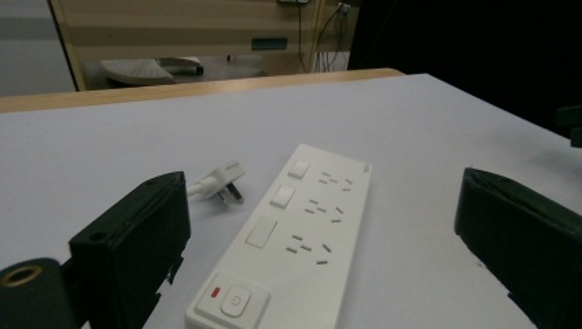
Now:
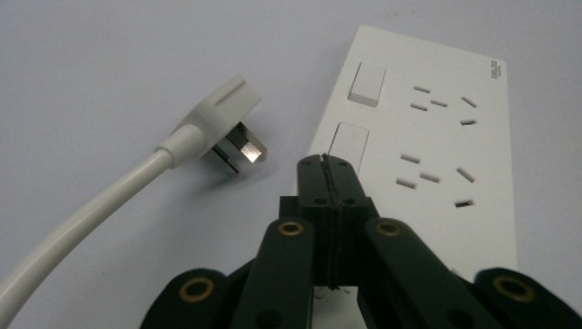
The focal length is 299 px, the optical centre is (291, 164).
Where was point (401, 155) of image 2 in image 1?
[310, 200]
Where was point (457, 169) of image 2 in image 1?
[336, 207]
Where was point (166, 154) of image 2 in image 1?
[201, 186]
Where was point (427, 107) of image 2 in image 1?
[327, 182]
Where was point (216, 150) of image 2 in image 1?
[219, 194]
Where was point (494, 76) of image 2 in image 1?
[365, 171]
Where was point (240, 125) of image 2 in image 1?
[232, 185]
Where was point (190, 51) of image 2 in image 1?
[207, 149]
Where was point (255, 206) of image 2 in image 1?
[236, 224]
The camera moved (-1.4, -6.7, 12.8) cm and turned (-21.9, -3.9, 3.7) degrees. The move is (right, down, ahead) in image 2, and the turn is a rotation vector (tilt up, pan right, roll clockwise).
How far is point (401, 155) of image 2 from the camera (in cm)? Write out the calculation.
In image 1: (310, 200)
Lens distortion: small
With the camera's turn undone = (310, 200) rotated by (21.9, 3.9, -3.7) degrees = (330, 82)
Shift in y = 82 − 155 = -73 px
Pixels from centre = 82 − 164 = -82 px
Depth = (focal length × move down − pixels from centre × move ahead) ÷ shift = (299 × (-6.7) − (-82) × 12.8) ÷ (-73) = (-2003.3 − (-1049.6)) ÷ (-73) = -953.7 ÷ (-73) = 13.1 cm
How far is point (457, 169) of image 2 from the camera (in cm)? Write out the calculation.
In image 1: (336, 207)
Lens distortion: small
With the camera's turn undone = (336, 207) rotated by (21.9, 3.9, -3.7) degrees = (357, 87)
Shift in x = 357 − 457 = -100 px
Pixels from centre = 357 − 291 = 66 px
Depth = (focal length × move right − pixels from centre × move ahead) ÷ shift = (299 × (-1.4) − 66 × 12.8) ÷ (-100) = (-418.6 − 844.8) ÷ (-100) = -1263.4 ÷ (-100) = 12.6 cm
